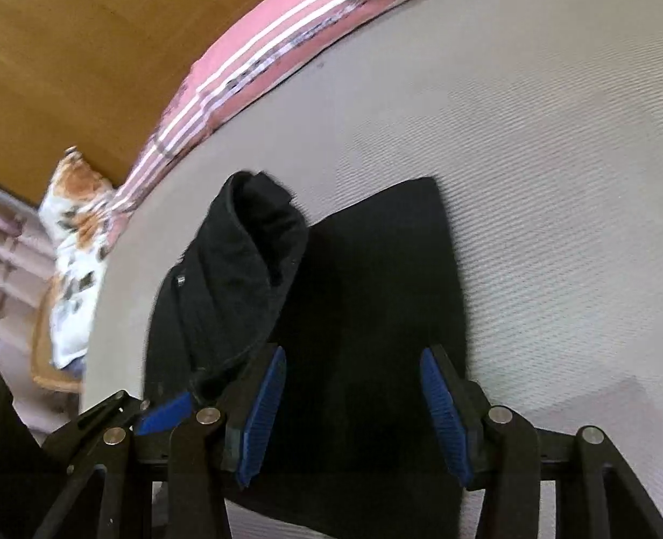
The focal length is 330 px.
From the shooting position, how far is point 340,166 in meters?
0.261

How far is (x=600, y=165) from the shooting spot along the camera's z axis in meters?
0.131

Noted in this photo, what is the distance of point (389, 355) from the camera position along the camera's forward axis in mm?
168

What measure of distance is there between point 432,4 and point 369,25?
0.282 feet

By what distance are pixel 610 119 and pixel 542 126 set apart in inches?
1.89

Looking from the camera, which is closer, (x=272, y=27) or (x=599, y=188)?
(x=599, y=188)

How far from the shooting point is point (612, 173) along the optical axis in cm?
12.5

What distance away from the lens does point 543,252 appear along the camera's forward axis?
14.1 cm

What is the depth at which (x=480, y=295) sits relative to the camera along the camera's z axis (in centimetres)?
15.5

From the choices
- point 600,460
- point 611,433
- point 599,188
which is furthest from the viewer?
point 599,188

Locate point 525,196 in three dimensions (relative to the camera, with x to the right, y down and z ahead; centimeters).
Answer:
(10.6, -4.0, 15.7)

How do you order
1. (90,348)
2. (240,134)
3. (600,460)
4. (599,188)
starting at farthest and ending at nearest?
1. (90,348)
2. (240,134)
3. (599,188)
4. (600,460)

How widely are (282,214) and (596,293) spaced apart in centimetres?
16.7

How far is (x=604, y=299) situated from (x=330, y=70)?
357mm

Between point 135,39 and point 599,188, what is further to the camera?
point 135,39

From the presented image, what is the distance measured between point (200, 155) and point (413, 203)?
41.4cm

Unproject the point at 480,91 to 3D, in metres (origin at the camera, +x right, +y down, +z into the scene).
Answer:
(0.108, -0.131, 0.200)

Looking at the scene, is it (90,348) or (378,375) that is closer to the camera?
(378,375)

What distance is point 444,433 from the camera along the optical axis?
0.082m

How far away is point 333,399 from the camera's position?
0.177 metres

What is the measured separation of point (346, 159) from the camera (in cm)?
26.0

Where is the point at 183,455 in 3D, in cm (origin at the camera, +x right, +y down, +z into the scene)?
(-3.5, 4.3, 6.4)

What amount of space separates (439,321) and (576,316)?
0.069 meters
